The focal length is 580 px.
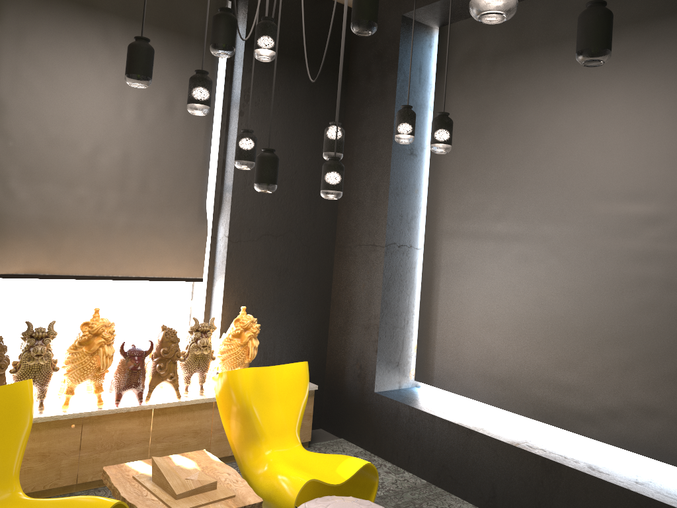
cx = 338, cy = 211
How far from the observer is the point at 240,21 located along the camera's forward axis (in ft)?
16.2

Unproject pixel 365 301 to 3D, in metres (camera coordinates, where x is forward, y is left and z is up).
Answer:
(5.04, -0.24, -0.77)

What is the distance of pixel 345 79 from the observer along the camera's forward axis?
551cm

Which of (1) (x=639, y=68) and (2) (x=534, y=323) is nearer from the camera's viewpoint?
(1) (x=639, y=68)

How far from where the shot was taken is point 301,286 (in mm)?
5217

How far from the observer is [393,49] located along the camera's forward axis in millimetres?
5050

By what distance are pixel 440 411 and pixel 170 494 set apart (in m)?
2.14

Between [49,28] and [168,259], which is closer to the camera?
[49,28]

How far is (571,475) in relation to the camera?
3456mm

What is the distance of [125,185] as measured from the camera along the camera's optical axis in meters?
4.48

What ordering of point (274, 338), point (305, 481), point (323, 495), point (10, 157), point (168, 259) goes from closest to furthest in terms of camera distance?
point (305, 481) → point (323, 495) → point (10, 157) → point (168, 259) → point (274, 338)

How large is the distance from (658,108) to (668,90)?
0.12 m

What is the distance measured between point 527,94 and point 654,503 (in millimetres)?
2785

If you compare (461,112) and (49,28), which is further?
(461,112)

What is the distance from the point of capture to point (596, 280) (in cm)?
389

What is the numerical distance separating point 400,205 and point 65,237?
2636 millimetres

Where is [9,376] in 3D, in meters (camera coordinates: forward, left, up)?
(4.25, 2.39, -1.20)

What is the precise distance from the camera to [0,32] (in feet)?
12.9

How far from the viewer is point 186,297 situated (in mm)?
5084

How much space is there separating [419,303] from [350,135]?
1649mm

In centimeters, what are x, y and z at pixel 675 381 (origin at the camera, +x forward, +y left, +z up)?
(345, -199, -100)

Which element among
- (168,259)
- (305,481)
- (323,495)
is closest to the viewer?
(305,481)

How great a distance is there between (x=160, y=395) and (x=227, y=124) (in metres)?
2.22
